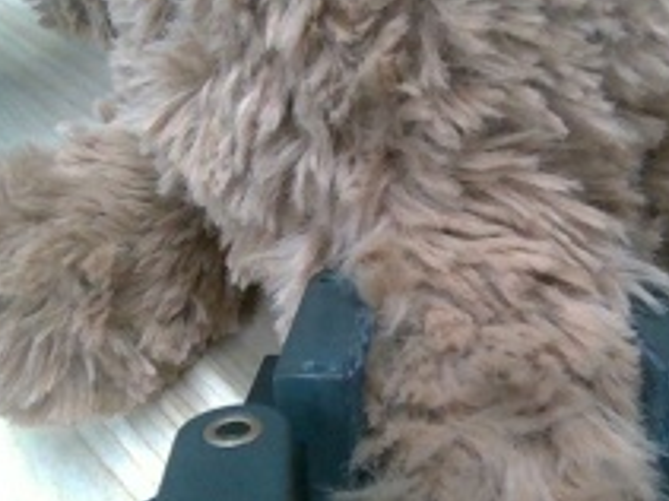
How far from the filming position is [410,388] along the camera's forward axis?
2.92 inches

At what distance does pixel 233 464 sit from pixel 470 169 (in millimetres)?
42

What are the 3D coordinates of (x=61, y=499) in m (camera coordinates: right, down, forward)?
(-0.059, 0.055, 0.156)

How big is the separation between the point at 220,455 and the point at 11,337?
8.3cm

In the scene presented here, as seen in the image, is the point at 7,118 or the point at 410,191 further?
the point at 7,118

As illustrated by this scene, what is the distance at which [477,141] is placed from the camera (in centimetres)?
8.1

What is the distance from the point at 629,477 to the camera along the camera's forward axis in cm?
6.6

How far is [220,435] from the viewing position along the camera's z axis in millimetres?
73

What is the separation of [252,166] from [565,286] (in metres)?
0.043

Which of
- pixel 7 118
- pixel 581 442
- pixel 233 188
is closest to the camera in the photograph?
pixel 581 442

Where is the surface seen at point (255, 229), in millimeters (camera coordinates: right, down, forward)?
(-10, -3, 95)

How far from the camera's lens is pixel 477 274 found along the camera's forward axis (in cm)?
7.7

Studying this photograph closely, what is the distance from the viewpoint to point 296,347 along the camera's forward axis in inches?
3.08

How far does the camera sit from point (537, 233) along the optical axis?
0.078 meters

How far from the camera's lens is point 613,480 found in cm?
6.6

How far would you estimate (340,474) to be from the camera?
7.5 cm

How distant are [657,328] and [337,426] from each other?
0.039 m

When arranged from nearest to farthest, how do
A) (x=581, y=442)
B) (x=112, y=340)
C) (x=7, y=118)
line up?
(x=581, y=442) < (x=112, y=340) < (x=7, y=118)

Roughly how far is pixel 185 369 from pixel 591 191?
113 mm

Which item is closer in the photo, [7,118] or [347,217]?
[347,217]

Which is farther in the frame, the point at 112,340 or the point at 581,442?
the point at 112,340

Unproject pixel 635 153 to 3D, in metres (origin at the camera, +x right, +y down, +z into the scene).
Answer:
(0.036, -0.012, 0.080)

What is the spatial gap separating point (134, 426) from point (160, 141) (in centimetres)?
8.5
